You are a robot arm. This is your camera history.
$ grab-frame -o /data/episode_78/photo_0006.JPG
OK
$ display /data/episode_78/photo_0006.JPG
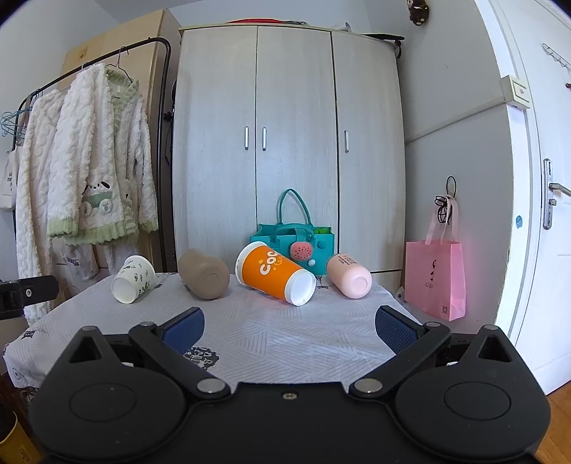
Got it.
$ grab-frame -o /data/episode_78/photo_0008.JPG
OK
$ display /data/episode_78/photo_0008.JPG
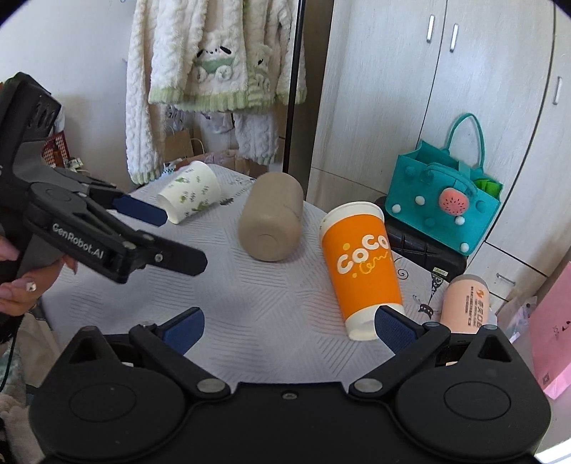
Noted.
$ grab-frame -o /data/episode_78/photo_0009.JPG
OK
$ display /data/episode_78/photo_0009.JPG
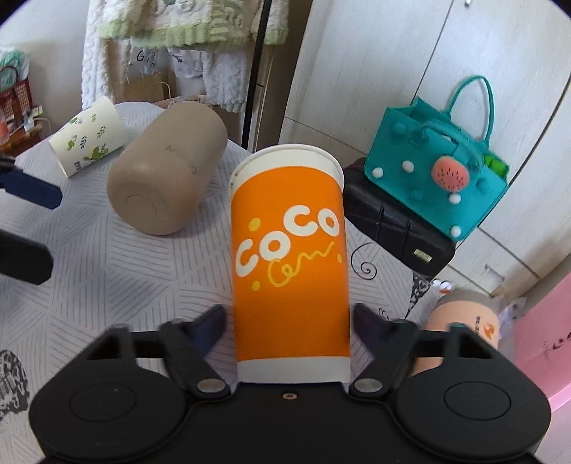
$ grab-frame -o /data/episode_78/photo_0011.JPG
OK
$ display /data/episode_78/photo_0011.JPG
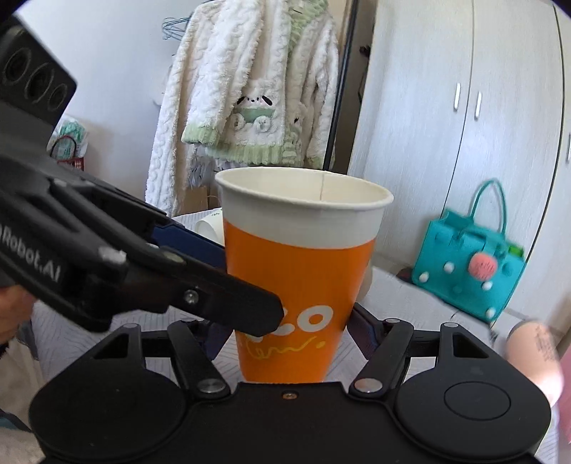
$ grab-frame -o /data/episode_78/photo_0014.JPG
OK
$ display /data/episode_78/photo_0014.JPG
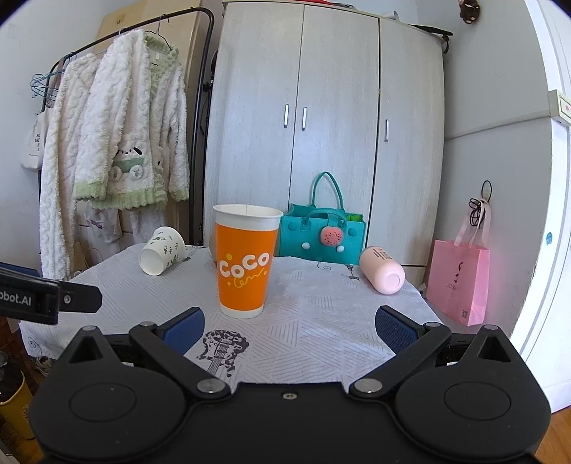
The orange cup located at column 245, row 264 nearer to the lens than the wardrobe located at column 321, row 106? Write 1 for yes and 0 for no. 1
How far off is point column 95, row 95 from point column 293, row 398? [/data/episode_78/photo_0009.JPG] 38.3in
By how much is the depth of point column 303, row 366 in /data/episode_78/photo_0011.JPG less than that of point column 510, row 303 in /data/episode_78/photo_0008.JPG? 24.5in
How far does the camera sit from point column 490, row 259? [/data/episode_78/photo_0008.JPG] 29.9in
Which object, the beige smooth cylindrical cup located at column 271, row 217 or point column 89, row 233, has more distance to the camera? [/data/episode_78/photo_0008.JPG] the beige smooth cylindrical cup located at column 271, row 217
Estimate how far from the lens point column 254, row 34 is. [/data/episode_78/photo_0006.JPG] 36.2in
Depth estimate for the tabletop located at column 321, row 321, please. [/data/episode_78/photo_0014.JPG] 13.3in
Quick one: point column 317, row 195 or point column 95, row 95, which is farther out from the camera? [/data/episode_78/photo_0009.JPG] point column 95, row 95
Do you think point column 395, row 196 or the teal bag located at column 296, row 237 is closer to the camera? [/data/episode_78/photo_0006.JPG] the teal bag located at column 296, row 237
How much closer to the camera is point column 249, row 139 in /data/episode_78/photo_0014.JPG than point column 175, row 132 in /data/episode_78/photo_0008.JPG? 10.1in
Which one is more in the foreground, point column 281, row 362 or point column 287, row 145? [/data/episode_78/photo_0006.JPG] point column 281, row 362
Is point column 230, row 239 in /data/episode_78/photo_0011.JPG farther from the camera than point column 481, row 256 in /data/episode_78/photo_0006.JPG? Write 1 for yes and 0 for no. 0
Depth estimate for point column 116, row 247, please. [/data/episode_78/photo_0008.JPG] 3.8in
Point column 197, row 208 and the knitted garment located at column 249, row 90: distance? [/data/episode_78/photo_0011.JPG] 34.7in
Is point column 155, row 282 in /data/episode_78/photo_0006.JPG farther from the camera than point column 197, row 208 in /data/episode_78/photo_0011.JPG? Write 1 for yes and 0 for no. 0
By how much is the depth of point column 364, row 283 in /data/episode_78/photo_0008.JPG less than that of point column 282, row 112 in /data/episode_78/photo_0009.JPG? 30.0in
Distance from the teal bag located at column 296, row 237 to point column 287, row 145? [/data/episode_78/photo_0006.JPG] 16.2in
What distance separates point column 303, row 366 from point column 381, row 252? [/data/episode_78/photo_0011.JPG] 33.1in
